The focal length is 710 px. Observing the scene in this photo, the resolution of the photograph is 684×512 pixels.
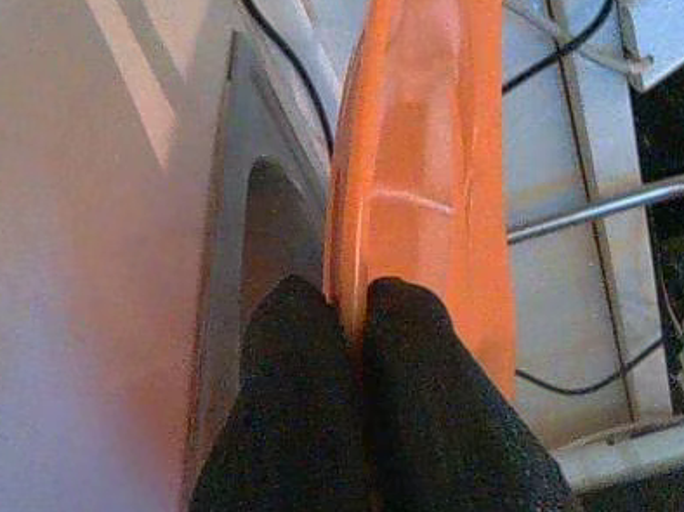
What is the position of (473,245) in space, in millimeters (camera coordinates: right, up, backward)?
(45, 3, -249)

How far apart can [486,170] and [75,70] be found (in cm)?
14.1

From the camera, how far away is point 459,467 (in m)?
0.07

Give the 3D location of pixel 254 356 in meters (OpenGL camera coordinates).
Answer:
(-0.010, -0.011, -0.076)

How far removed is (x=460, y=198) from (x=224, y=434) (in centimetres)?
17.6

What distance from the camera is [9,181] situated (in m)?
0.17

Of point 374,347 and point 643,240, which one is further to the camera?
point 643,240

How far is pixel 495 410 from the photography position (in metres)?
0.07

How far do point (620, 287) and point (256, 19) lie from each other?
405 millimetres

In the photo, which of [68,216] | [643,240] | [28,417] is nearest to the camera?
[28,417]

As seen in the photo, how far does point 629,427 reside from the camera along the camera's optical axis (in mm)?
780

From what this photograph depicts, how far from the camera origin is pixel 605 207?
22.44 inches

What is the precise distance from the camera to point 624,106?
54.4cm

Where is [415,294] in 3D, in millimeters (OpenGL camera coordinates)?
(9, -5, -90)

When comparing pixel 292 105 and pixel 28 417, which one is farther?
pixel 292 105

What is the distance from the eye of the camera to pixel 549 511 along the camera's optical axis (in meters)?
0.06

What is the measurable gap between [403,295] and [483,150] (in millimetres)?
162

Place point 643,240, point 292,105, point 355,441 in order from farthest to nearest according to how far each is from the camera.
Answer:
point 643,240, point 292,105, point 355,441

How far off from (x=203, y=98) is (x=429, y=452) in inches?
11.59

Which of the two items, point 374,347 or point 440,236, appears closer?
point 374,347

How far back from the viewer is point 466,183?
0.24m

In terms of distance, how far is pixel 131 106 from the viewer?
257 mm
